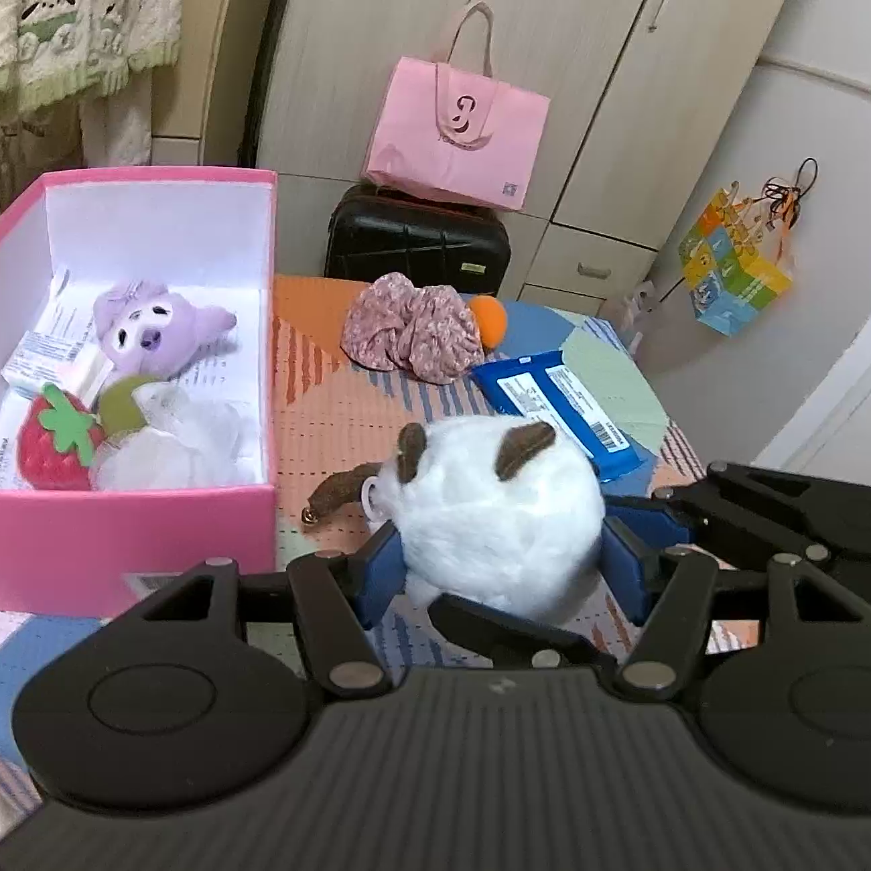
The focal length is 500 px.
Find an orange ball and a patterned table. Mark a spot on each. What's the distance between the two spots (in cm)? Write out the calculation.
Orange ball: pixel (491, 319), depth ~ 41.2 cm
Patterned table: pixel (333, 416), depth ~ 32.1 cm
Offset in the image plane ~ 13.1 cm
Depth offset = 41.2 - 32.1 = 9.1 cm
Distance = sqrt(offset in the image plane**2 + depth offset**2) = sqrt(13.1**2 + 9.1**2) = 16.0 cm
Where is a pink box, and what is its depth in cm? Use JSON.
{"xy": [159, 516], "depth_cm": 13.3}
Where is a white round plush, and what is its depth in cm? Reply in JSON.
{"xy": [501, 516], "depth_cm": 13.5}
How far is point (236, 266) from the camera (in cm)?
35.5
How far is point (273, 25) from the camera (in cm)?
72.3
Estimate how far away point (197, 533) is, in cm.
14.6
